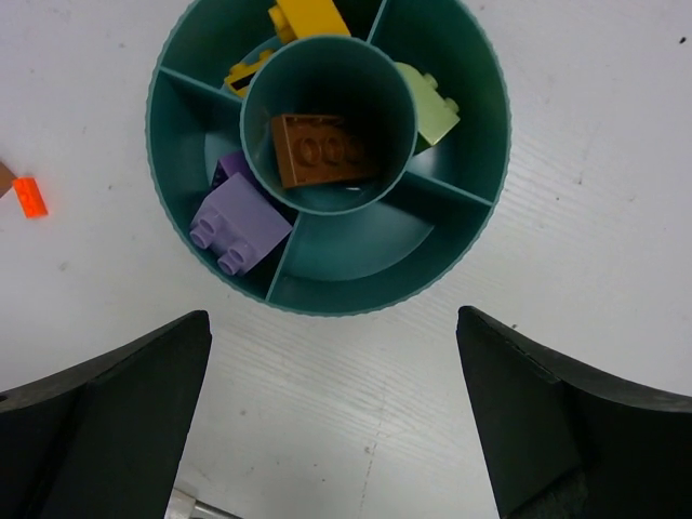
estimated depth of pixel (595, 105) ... 27 centimeters
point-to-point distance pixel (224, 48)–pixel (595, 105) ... 22 centimeters
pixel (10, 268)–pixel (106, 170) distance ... 9 centimeters
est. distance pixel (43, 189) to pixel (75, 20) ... 10 centimeters
